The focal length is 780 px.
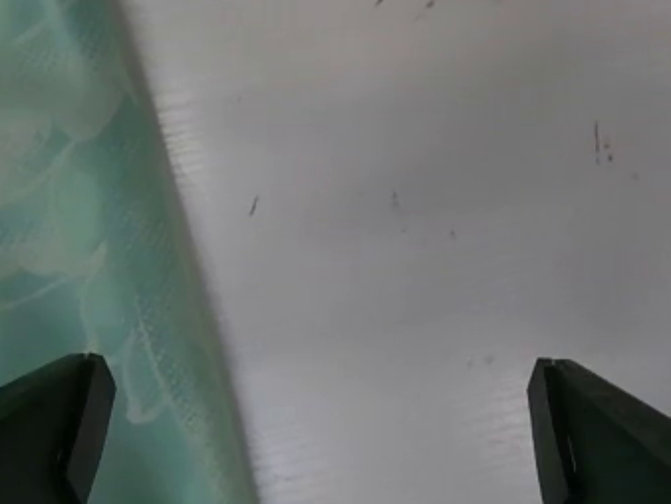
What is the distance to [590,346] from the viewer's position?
27.1cm

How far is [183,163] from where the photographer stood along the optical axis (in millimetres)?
250

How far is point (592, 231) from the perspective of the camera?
26.3 cm

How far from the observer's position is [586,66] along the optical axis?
25.2 centimetres

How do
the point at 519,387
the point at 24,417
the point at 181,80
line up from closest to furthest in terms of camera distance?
1. the point at 24,417
2. the point at 181,80
3. the point at 519,387

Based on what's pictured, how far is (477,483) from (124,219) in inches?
6.08

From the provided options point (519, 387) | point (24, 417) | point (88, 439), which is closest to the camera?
point (24, 417)

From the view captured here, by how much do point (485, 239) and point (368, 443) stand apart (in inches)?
3.25

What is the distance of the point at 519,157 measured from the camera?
25.6 cm

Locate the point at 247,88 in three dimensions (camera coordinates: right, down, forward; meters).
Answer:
(-0.028, -0.051, 0.246)

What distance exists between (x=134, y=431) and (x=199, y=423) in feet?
0.074

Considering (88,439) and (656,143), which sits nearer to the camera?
(88,439)

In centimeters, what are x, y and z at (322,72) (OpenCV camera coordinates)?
(-0.4, -5.6, 24.7)

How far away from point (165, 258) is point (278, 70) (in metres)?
0.071

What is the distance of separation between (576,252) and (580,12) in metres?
0.078

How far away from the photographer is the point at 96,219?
0.825 feet

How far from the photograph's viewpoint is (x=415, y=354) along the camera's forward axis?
26.7 cm

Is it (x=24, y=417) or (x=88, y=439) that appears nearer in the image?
(x=24, y=417)

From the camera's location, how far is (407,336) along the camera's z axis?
0.872 ft

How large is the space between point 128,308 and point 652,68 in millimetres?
189

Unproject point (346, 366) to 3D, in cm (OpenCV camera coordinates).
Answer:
(0.4, 3.9, 26.7)

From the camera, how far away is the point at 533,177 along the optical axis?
257 mm
